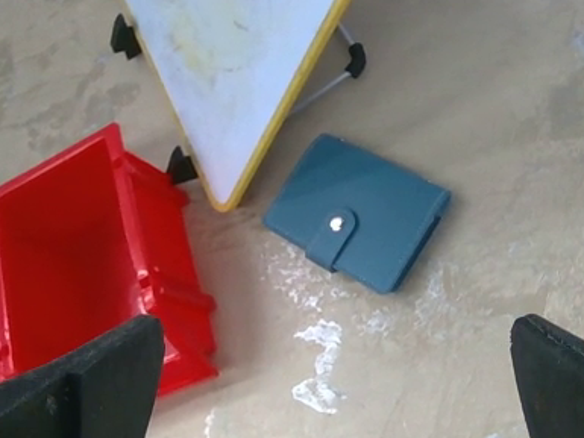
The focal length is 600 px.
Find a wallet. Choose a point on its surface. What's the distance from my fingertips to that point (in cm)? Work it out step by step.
Where the fingertips would meet: at (336, 329), depth ~ 15.0 cm
Wallet: at (363, 215), depth ~ 38.1 cm
Forward = object depth - fingertip depth = 38.1 - 15.0 = 23.1 cm
Right of the fingertips ~ 1.5 cm
Down from the fingertips ~ -4.8 cm
Straight-line distance = sqrt(forward**2 + right**2 + down**2) = sqrt(23.1**2 + 1.5**2 + (-4.8)**2) = 23.6 cm
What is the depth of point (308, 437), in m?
0.380
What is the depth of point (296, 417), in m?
0.386
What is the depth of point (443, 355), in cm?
36.1
